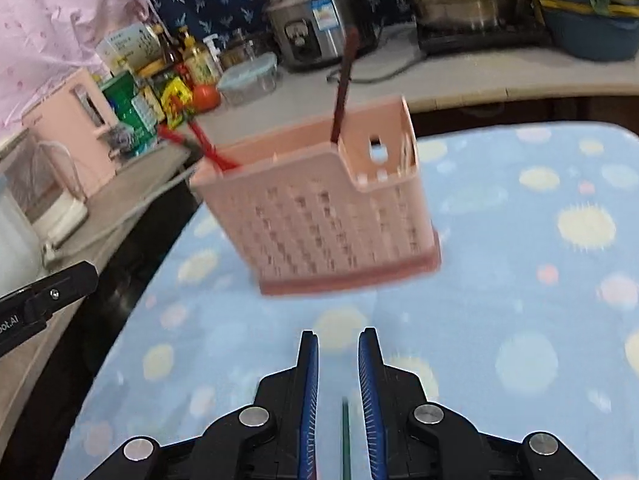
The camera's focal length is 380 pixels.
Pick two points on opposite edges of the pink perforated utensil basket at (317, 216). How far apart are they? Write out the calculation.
Real size ≈ 15.6 cm
Opposite edges: (293, 125), (338, 290)
Size in pixels = √((338 − 293)² + (290 − 125)²) = 171 px
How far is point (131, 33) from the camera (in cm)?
94.0
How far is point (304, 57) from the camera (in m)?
0.796
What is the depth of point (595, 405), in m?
0.192
